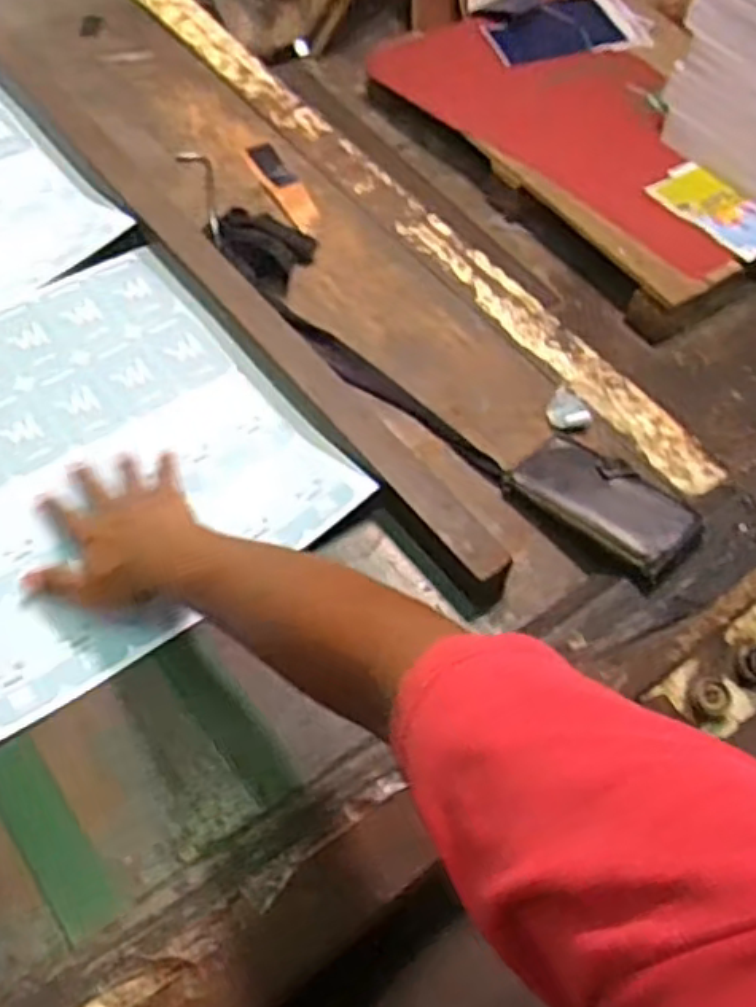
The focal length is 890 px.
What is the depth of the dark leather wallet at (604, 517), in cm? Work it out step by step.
Endpoints: (529, 454), (685, 555)
Real size ≈ 15.7 cm
Size in pixels = √((685 - 529)² + (555 - 454)²) = 186 px
Depth = focal length × real size / size in pixels = 890 × 15.7 / 186 = 75.1 cm
